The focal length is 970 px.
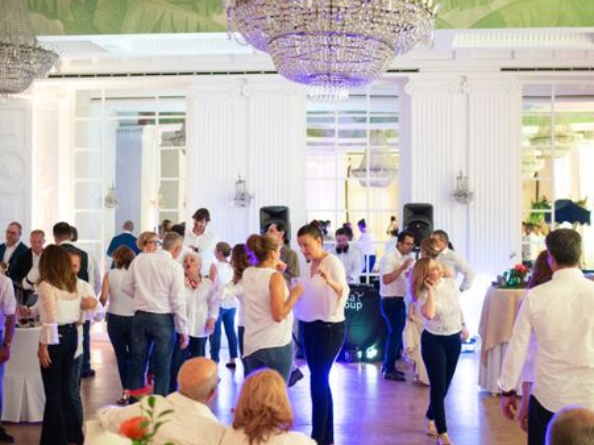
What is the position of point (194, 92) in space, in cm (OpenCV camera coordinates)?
(-157, -198, 1471)

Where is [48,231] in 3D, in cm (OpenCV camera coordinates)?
(-391, 13, 1506)

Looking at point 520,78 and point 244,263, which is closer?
point 244,263

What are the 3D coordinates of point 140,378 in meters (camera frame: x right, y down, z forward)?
(-1.30, 1.30, 7.98)

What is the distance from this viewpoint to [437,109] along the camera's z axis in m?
14.4

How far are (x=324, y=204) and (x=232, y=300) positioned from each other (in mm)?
6244

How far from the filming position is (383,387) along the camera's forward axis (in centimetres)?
996

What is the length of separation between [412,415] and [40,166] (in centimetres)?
870

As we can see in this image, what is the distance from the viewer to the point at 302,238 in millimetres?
6829

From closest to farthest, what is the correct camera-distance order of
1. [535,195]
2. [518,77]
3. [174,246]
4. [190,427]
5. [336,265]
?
1. [190,427]
2. [336,265]
3. [174,246]
4. [518,77]
5. [535,195]

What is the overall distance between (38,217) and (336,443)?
8.98 meters

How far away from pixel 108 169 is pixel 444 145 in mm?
5671

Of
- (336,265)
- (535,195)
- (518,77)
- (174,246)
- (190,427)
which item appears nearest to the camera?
(190,427)

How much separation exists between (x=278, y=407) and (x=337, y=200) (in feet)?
38.6

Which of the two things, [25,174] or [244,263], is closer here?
[244,263]

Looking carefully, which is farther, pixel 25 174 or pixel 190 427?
pixel 25 174

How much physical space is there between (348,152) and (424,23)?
36.0ft

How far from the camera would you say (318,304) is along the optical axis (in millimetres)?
6744

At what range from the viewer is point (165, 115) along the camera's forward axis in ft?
56.4

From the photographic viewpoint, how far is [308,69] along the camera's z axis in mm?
6142

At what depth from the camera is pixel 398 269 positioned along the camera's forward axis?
10.4 meters

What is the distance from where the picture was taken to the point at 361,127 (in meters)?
15.2

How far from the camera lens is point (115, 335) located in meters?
8.31
